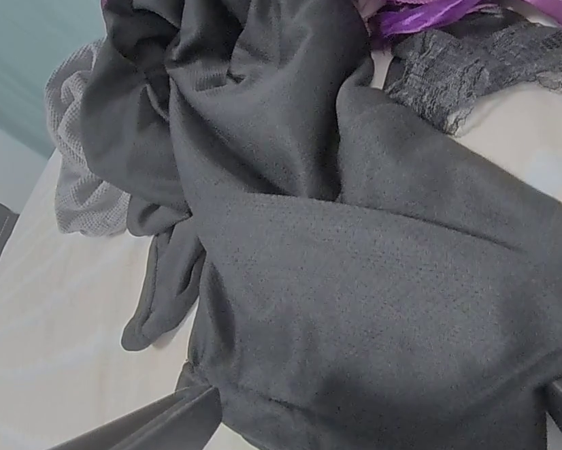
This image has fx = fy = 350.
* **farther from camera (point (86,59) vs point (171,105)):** point (86,59)
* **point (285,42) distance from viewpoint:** 15.4cm
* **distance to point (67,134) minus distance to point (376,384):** 15.7cm
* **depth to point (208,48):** 21.0cm
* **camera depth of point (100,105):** 22.0cm
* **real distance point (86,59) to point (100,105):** 8.1cm
